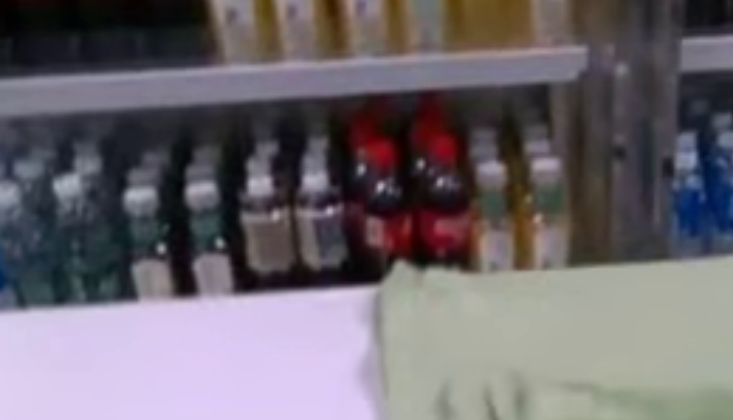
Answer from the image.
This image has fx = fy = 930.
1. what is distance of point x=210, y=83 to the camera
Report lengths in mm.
About 1108 millimetres from the camera.
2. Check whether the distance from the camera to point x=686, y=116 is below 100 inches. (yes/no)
Yes.
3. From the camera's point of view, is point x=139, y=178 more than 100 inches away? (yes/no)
No.
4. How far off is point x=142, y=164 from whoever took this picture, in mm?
Close to 1291 millimetres.
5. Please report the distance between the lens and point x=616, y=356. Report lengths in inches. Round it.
Its depth is about 15 inches.
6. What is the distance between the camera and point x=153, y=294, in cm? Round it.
Roughly 121 centimetres from the viewpoint.
